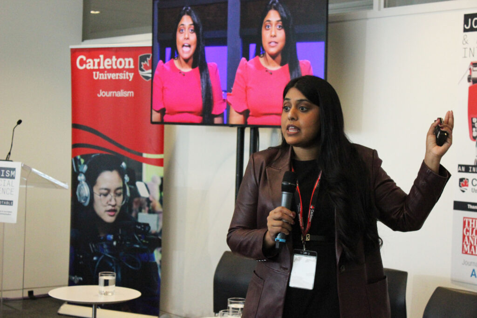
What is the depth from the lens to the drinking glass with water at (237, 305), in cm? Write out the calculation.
Opposite edges: (227, 305), (244, 305)
Real size parallel to the image plane ~ 7.1 cm
Size in pixels = 244 - 227 = 17 px
Focal length ~ 570 px
Distance = focal length * real size / size in pixels = 570 * 7.1 / 17 = 238.1 cm
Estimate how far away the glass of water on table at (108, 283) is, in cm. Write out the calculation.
Opposite edges: (107, 271), (107, 295)
Real size parallel to the image plane ~ 15.1 cm
Size in pixels = 295 - 271 = 24 px
Distance = focal length * real size / size in pixels = 570 * 15.1 / 24 = 358.6 cm
